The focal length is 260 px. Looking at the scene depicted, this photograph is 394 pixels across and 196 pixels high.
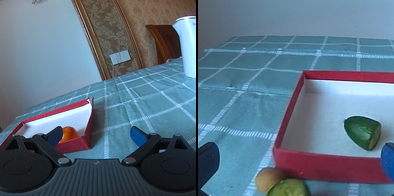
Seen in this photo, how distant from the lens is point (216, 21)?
2.894ft

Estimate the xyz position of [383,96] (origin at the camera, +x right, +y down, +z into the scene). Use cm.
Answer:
(12.9, -0.2, 36.3)

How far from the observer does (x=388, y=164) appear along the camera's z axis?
0.132 m

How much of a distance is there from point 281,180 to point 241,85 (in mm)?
245

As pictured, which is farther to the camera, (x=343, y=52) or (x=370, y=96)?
(x=343, y=52)

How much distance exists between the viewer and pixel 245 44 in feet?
2.231

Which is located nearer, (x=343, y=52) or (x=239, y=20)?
(x=343, y=52)

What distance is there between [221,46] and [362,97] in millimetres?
448

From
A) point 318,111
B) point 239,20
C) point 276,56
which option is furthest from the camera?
point 239,20

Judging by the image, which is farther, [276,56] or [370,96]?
[276,56]

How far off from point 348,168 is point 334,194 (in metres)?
0.027

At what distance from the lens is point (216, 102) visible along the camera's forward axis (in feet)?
1.221

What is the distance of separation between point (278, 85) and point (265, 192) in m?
0.238

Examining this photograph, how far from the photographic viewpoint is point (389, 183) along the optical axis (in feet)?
0.700

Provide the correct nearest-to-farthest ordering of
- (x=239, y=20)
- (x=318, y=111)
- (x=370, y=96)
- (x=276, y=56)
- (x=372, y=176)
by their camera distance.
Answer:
(x=372, y=176), (x=318, y=111), (x=370, y=96), (x=276, y=56), (x=239, y=20)

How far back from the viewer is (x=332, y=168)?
0.211 metres

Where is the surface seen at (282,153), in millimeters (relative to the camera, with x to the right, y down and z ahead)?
(-12, 47, 213)

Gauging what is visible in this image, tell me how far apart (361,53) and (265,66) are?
21.6 cm

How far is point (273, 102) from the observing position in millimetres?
369

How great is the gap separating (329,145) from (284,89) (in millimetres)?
158

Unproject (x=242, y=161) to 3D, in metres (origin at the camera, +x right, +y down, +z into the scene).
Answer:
(-0.055, 0.066, 0.256)

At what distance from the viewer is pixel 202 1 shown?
0.847 meters

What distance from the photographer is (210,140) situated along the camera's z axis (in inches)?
11.35
